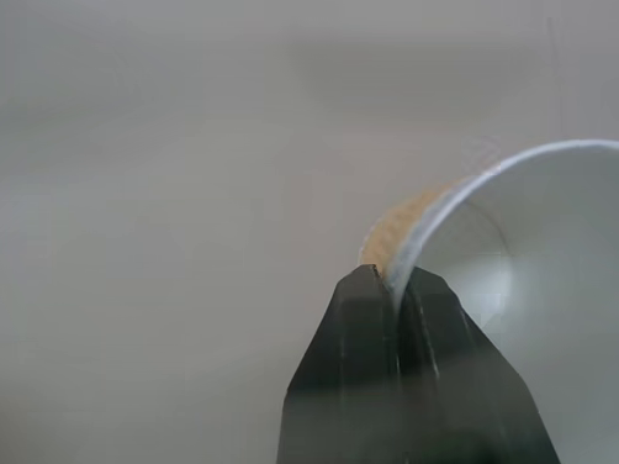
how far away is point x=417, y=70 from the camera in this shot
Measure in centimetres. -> Approx. 20 centimetres.
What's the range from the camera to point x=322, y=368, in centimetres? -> Approx. 7 centimetres.
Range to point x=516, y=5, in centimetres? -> Approx. 21 centimetres.
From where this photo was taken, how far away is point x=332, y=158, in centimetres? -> Approx. 19 centimetres.
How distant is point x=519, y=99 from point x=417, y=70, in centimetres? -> Approx. 5 centimetres.
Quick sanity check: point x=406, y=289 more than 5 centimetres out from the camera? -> Yes.
